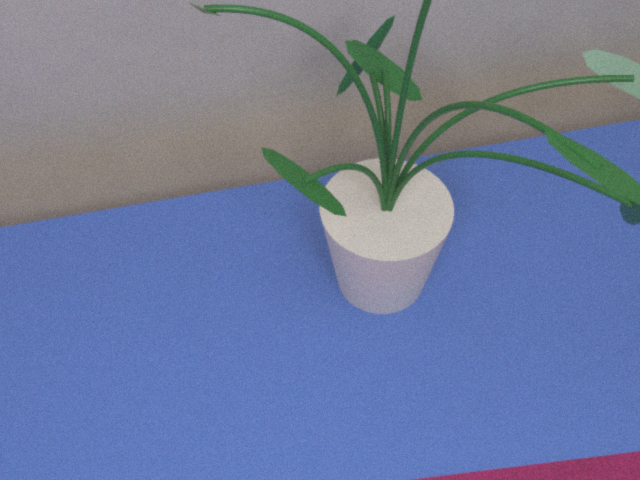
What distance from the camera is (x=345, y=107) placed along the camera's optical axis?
0.763m

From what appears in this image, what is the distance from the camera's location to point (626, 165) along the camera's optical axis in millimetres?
726

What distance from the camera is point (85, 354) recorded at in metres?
0.622

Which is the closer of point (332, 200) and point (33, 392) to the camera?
point (332, 200)

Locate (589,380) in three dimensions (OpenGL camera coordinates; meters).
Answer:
(0.174, -0.091, -0.610)

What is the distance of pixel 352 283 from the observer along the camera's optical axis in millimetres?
616

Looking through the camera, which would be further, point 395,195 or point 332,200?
point 395,195

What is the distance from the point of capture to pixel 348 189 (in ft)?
1.998

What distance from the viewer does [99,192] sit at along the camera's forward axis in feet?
2.545

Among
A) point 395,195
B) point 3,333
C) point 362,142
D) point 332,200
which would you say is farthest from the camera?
point 362,142

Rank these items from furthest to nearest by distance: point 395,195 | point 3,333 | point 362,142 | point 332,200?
point 362,142, point 3,333, point 395,195, point 332,200

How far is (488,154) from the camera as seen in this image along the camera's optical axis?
1.657 feet

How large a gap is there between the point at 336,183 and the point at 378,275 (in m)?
0.068

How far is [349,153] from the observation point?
2.648 feet

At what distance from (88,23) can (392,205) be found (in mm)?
246

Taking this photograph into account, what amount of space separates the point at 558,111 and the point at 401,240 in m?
0.311

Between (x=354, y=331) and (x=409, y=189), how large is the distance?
0.337 ft

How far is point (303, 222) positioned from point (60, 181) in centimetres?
20.9

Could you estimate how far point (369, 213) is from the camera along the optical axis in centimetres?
59.6

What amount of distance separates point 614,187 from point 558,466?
23.6 cm

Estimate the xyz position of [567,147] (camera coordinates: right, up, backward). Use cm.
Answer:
(10.9, 4.1, -41.6)

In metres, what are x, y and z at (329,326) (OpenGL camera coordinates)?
(0.006, -0.058, -0.635)

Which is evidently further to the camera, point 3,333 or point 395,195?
point 3,333
